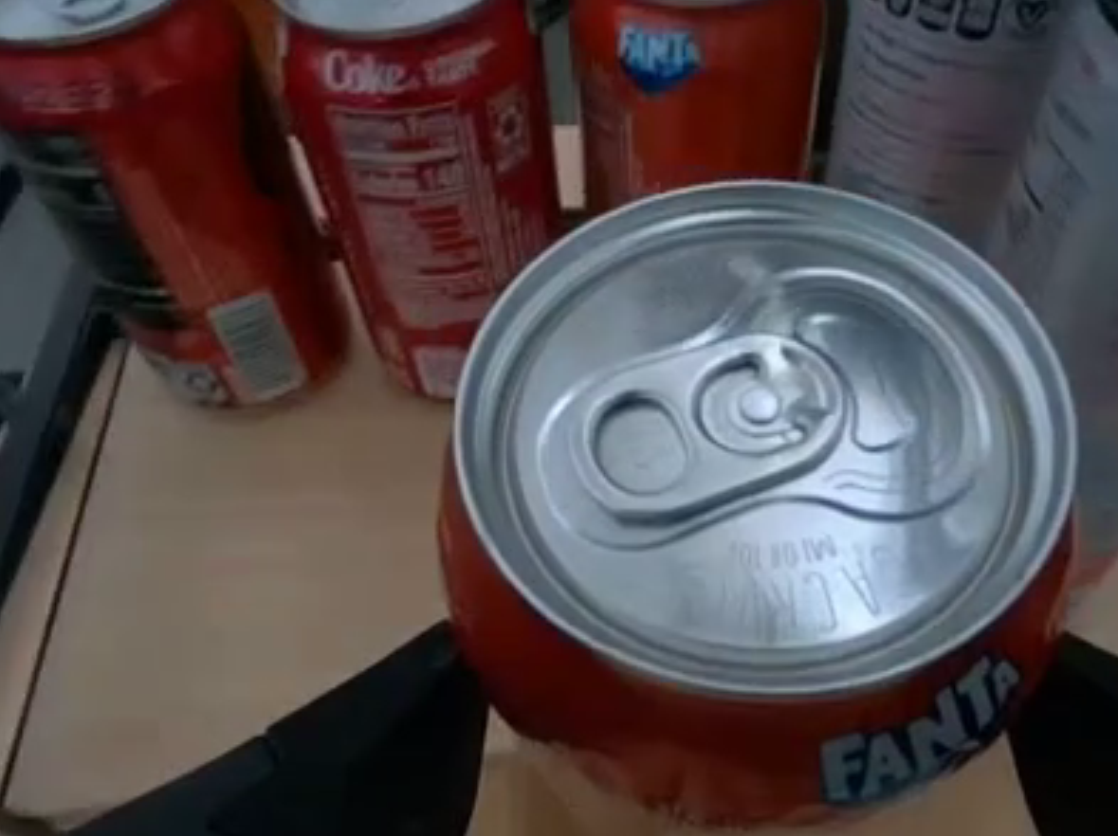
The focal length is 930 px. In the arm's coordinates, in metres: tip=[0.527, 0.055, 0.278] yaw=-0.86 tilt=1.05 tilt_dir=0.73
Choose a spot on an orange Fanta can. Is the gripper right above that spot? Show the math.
Orange Fanta can: pixel (760, 484)
Where the gripper would land: (751, 669)
Offset right in the picture ≈ -0.001 m
Offset up in the picture ≈ -0.003 m
Picture right, in the arm's axes = (cos(yaw), sin(yaw)) = (cos(-0.86), sin(-0.86)) = (0.652, -0.758)
Picture up, in the arm's axes = (-sin(yaw), cos(yaw)) = (0.758, 0.652)
Move = offset right · picture right + offset up · picture up = -0.001 · (0.652, -0.758) + (-0.003) · (0.758, 0.652) = (-0.003, -0.001) m
Target = tip + move = (0.527, 0.055) + (-0.003, -0.001) = (0.524, 0.054) m
Length of the move = √((-0.003)² + (-0.001)²) = 0.003 m
Lined up (within 0.02 m)? 0.003 < 0.02, so yes
